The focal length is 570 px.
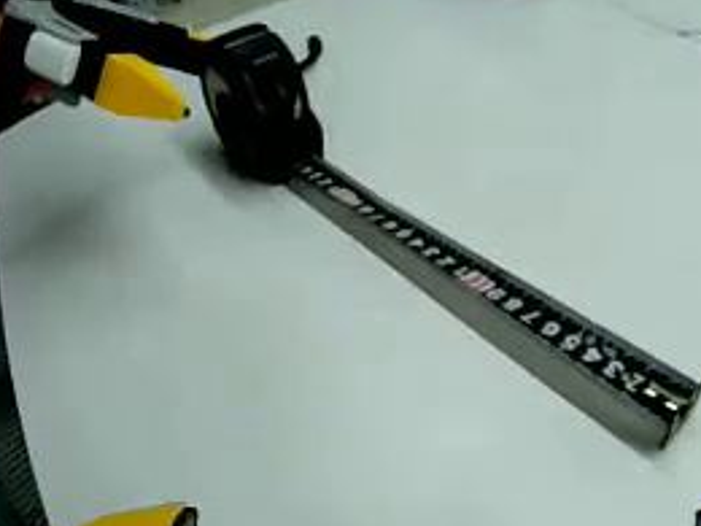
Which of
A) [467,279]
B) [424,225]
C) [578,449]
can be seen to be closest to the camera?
[578,449]

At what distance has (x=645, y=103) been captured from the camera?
332 millimetres

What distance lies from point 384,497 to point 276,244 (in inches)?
5.88

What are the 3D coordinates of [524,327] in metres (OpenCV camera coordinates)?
(0.065, 0.025, 0.209)

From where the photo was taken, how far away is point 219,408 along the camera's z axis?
0.22m

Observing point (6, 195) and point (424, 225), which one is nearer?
point (424, 225)

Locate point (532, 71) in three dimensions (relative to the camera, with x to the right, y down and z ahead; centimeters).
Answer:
(13.2, -14.2, 39.0)

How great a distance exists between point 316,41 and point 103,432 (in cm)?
39.1

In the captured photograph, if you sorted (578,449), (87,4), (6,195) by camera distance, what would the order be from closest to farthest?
1. (578,449)
2. (87,4)
3. (6,195)

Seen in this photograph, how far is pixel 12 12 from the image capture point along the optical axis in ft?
0.82

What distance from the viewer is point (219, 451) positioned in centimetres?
20.4

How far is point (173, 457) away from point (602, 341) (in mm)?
169

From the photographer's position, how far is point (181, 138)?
406 mm

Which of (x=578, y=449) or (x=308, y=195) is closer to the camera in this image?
(x=578, y=449)

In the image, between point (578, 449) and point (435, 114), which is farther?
point (435, 114)

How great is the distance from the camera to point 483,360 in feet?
0.70

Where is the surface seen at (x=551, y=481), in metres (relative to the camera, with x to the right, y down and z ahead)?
(0.064, 0.074, 0.171)

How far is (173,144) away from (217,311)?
191 millimetres

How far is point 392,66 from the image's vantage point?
0.43 meters

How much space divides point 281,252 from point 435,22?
0.33 meters

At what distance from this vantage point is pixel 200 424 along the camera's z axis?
0.21 meters

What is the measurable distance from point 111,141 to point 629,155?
1.267 ft

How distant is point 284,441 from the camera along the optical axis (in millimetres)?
203
